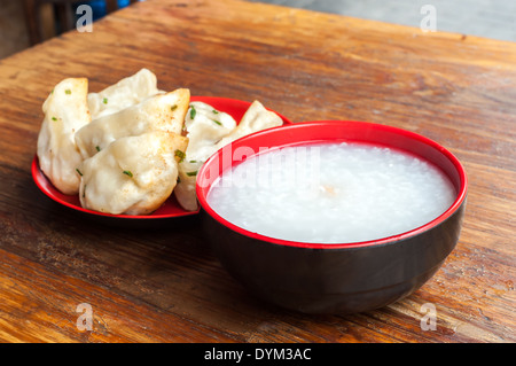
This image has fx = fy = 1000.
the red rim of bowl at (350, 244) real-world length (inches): 5.3
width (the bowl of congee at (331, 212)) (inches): 5.2
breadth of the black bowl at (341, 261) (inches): 4.7
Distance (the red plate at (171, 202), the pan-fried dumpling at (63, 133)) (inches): 3.1
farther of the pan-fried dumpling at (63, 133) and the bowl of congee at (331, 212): pan-fried dumpling
